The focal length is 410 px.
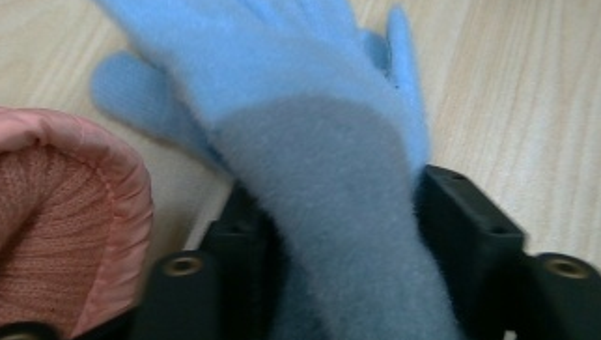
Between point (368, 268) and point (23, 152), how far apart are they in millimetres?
64

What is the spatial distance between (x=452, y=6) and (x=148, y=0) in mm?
102

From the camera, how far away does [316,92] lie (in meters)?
0.09

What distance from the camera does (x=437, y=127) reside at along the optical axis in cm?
12.6

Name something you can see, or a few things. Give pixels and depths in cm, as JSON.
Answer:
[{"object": "blue glove", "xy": [292, 90], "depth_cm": 9.4}]

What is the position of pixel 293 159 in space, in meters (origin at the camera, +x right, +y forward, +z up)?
(-0.001, 0.084, 0.002)

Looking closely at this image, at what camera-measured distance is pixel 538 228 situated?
0.12 metres

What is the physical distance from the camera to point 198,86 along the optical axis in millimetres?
94

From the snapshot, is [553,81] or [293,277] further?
[553,81]

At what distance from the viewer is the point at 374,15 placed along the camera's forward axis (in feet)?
0.46

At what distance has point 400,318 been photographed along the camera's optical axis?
69 millimetres

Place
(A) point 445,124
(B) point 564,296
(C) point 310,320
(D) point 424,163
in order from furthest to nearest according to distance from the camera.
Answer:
(A) point 445,124 > (D) point 424,163 > (C) point 310,320 > (B) point 564,296

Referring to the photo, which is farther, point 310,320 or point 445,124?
point 445,124

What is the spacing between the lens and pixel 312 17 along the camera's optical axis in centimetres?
11.9

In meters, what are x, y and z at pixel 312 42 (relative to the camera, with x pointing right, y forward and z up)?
(0.003, 0.106, 0.033)

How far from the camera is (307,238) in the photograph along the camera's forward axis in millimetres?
77

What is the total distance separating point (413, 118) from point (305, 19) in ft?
0.14

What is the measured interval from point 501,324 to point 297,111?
58mm
